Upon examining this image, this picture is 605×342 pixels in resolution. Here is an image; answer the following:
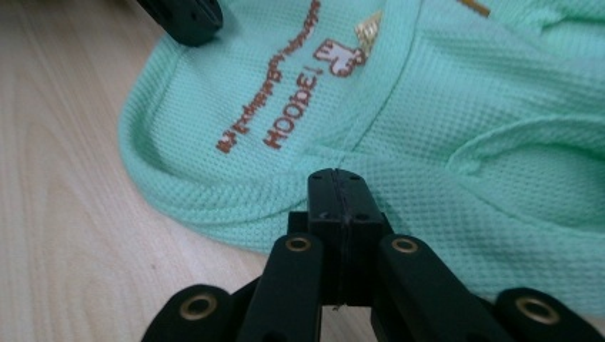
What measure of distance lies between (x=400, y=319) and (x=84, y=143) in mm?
157

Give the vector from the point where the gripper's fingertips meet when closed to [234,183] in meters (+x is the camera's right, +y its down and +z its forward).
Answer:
(-0.036, -0.002, 0.011)

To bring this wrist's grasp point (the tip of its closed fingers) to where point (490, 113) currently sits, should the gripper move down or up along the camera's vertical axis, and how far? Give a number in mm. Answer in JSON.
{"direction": "up", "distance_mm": 28}

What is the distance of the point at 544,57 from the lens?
0.11 metres

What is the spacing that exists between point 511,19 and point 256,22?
5.00 inches

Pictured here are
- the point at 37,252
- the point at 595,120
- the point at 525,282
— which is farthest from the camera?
the point at 37,252

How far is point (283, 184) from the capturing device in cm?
9.9

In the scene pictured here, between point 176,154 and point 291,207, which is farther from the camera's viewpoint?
point 176,154

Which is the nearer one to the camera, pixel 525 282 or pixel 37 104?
pixel 525 282

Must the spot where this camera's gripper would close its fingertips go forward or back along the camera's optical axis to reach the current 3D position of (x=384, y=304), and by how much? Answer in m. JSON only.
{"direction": "back", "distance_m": 0.045}

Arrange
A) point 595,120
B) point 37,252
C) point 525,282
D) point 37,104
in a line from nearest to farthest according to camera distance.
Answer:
point 525,282 < point 595,120 < point 37,252 < point 37,104

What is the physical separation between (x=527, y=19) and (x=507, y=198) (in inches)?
4.25

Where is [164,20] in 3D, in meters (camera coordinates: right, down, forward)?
(-0.066, -0.072, 0.148)

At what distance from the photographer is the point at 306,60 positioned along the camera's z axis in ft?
0.50

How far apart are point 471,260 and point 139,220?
0.12 metres

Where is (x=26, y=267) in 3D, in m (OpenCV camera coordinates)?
(-0.112, 0.039, 0.126)

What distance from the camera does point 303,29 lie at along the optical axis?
0.16 meters

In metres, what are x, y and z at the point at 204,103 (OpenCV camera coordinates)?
(-0.047, -0.032, 0.149)

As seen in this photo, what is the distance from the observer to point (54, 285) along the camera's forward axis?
121mm

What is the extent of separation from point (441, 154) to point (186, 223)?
0.10 m

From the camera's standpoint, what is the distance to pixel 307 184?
0.291ft

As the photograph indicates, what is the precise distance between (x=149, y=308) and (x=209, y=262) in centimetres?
2.6

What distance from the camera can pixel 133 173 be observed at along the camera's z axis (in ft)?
0.43

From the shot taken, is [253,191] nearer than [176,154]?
Yes

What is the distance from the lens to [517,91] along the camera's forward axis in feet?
0.38

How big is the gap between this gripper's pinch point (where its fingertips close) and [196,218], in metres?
0.05

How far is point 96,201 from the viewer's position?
0.441 feet
